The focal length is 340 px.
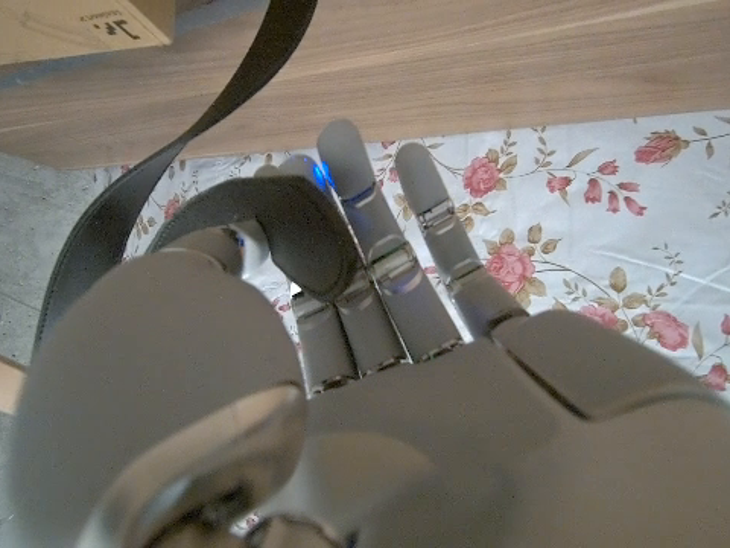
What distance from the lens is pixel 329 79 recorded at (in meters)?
0.370

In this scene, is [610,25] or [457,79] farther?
[457,79]

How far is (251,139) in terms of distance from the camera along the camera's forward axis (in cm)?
52.6

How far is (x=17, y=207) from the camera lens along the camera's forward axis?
0.680m

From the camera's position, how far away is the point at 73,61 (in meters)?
0.356

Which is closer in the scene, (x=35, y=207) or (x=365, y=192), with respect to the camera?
(x=365, y=192)

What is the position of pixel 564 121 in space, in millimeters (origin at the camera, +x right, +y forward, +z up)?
(240, 426, 169)

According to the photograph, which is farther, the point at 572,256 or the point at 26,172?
the point at 26,172

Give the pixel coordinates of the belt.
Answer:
(234, 105)

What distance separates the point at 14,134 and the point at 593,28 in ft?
2.774

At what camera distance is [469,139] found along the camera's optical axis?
0.472 meters

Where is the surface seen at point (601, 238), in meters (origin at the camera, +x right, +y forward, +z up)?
(0.274, 0.410, 0.038)

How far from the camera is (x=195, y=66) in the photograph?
356mm

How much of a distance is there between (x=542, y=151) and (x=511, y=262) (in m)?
0.132

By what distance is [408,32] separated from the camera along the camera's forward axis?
299mm

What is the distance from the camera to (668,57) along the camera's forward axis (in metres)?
0.313

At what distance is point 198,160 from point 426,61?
499 millimetres

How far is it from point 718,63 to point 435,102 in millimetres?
243
